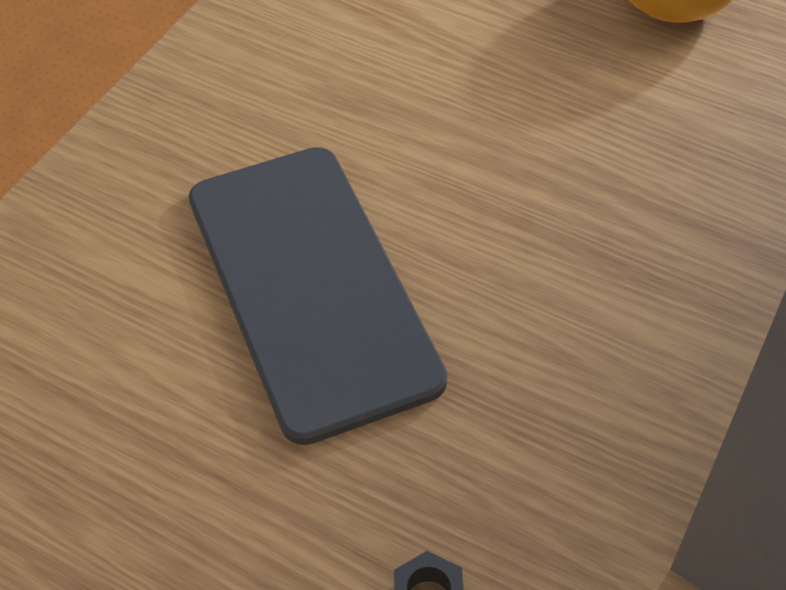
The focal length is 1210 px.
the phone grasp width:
0.07 meters
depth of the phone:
0.54 meters
